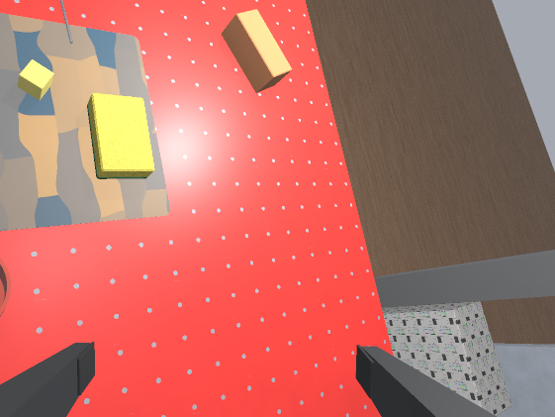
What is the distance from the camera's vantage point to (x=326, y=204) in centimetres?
67.3

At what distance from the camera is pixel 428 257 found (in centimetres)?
244.3

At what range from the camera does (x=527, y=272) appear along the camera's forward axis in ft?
4.818

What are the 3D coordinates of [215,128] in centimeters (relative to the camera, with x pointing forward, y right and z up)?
(57.0, -9.6, 12.1)

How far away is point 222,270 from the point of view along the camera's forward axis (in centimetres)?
51.1

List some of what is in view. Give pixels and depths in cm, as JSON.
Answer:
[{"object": "block", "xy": [255, 50], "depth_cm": 60.1}, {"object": "cube", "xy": [35, 79], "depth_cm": 39.7}, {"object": "sponge", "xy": [120, 137], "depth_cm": 44.0}, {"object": "hex key", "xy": [63, 12], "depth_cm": 46.5}]

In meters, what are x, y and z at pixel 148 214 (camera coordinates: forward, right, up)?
(0.467, -0.163, -0.007)

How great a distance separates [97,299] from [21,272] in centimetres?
8.3

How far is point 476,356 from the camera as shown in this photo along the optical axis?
4.608 feet

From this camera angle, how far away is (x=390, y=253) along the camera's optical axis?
7.320ft

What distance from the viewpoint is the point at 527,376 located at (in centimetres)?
146.9

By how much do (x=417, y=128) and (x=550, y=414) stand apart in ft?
6.055

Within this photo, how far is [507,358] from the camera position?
151.6 cm

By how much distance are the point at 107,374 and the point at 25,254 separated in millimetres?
156
